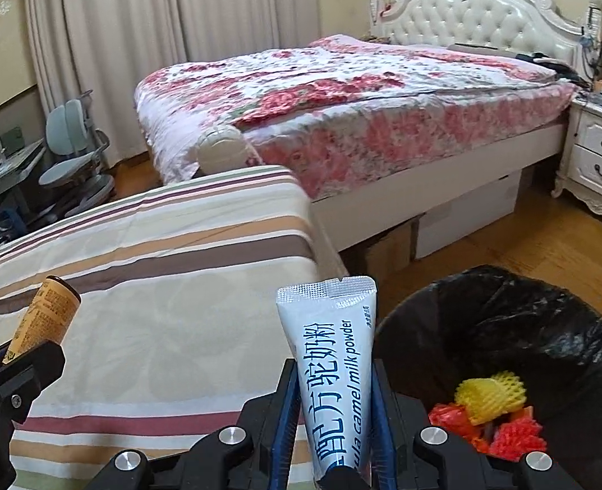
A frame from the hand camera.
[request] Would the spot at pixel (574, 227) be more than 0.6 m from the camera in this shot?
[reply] yep
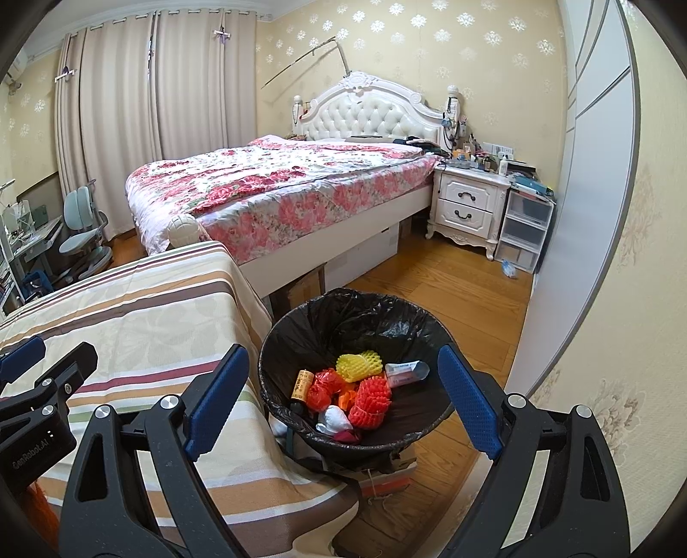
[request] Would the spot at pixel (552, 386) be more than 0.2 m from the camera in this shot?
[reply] yep
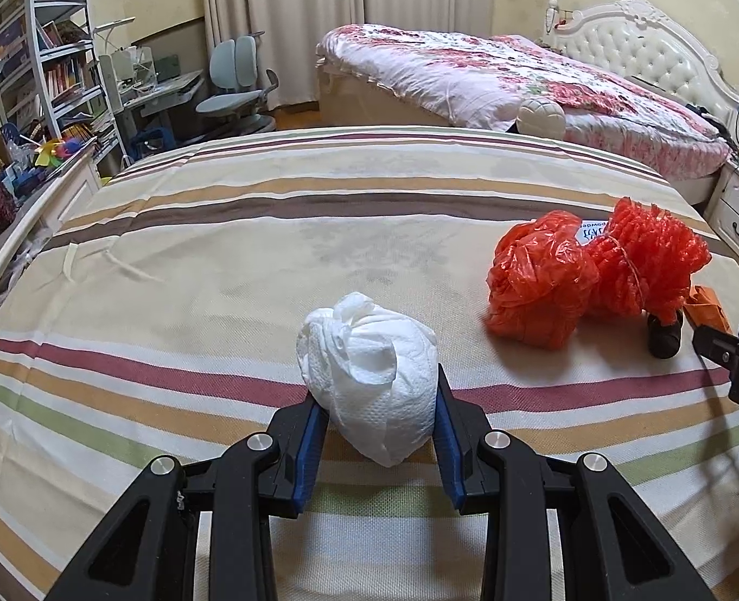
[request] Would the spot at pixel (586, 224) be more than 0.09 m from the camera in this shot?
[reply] yep
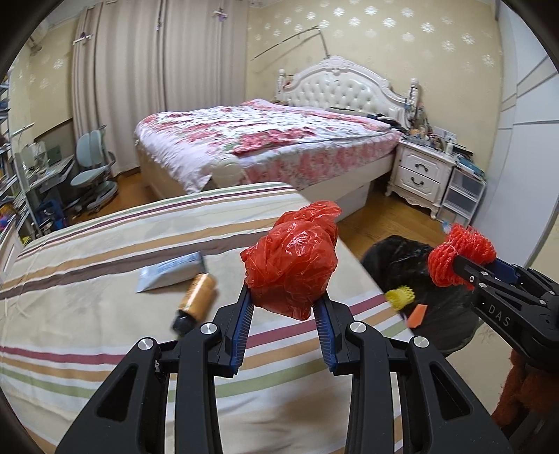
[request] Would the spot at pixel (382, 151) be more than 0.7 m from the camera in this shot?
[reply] yep
